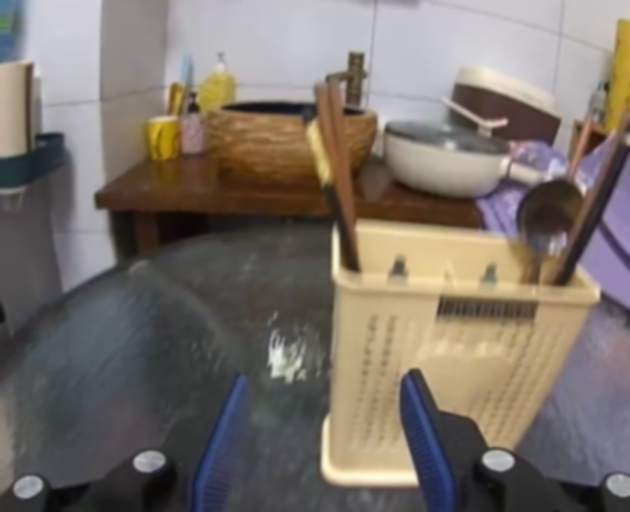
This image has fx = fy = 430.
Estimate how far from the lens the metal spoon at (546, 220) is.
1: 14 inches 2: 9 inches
2: 9 inches
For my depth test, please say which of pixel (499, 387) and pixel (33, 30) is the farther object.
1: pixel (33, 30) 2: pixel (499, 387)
1: pixel (33, 30)
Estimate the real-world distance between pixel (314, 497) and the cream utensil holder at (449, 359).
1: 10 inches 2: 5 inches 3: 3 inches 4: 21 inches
2: 5 inches
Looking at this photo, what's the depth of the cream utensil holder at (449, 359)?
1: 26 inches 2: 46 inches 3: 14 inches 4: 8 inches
4: 8 inches
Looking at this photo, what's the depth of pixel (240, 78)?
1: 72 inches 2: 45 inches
2: 45 inches
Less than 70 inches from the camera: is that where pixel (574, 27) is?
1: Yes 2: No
1: Yes
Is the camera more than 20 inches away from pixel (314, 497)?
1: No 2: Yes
1: No
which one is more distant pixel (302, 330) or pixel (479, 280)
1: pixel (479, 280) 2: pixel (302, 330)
2: pixel (302, 330)
